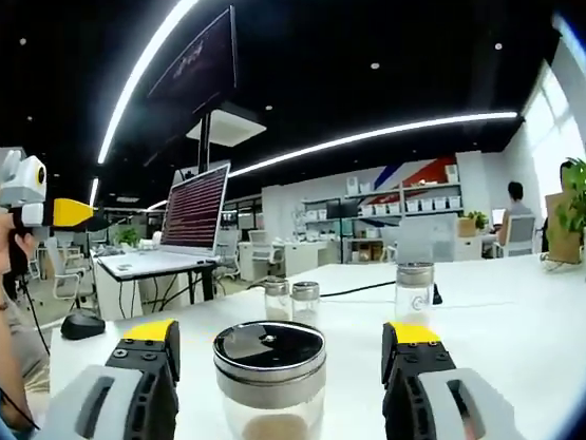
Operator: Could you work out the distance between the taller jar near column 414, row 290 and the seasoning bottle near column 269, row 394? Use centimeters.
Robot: Looks like 23.6 cm.
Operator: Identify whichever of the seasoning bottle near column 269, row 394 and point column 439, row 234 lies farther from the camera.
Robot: The farther one is point column 439, row 234.
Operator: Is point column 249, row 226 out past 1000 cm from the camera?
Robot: no
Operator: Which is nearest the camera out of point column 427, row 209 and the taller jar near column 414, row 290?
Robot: I'd say the taller jar near column 414, row 290.
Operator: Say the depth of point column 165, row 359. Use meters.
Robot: Its depth is about 0.063 m.
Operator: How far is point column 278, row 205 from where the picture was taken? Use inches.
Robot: I'd estimate 216.3 in.
